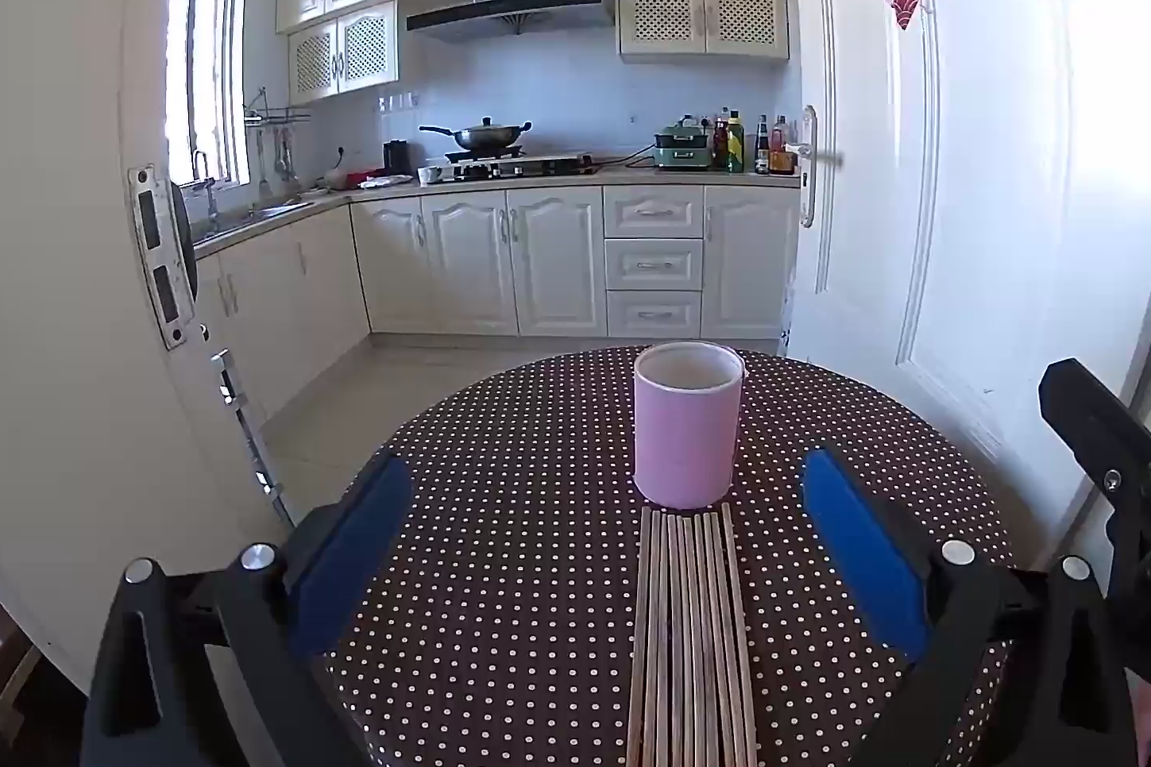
real length of the pink cup:
11.3 centimeters
range the open white door at (963, 183) to the round table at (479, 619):
62.3 centimeters
deeper object, the open white door vs the round table:
The open white door
distance camera to the pink cup:
27.7 centimeters
